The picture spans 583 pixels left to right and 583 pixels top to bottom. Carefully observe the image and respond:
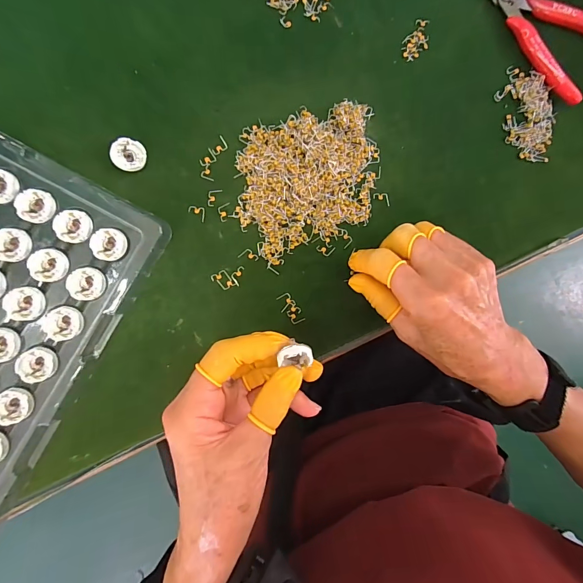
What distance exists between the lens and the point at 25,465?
26.3cm

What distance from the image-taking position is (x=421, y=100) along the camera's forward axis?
27.0cm

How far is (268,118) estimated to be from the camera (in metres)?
0.263

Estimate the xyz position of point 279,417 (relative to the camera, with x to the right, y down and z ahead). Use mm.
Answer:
(-6, 74, 219)

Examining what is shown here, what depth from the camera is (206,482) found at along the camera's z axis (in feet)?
0.670

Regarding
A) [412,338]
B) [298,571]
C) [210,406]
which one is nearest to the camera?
[210,406]

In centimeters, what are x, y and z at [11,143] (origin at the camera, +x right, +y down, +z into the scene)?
(-19.1, -10.3, 24.4)

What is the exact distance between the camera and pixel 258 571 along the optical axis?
0.256m

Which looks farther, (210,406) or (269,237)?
(269,237)

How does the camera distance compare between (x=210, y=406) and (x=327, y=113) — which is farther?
(x=327, y=113)

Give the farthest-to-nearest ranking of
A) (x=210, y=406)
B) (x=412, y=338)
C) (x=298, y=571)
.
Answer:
(x=298, y=571)
(x=412, y=338)
(x=210, y=406)

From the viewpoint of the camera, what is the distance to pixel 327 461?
363mm

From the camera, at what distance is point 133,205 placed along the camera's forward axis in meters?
0.260

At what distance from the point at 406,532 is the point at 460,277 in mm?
185

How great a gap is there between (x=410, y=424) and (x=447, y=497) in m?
0.102

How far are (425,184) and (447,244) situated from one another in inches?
2.98

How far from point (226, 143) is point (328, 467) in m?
0.317

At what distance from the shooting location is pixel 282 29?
0.259 m

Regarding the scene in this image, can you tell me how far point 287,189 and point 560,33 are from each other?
0.289 metres

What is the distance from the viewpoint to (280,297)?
0.274 metres

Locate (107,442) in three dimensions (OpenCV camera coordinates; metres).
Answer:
(-0.134, 0.109, 0.279)

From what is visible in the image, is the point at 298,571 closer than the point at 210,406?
No

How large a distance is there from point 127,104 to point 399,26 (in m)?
0.228
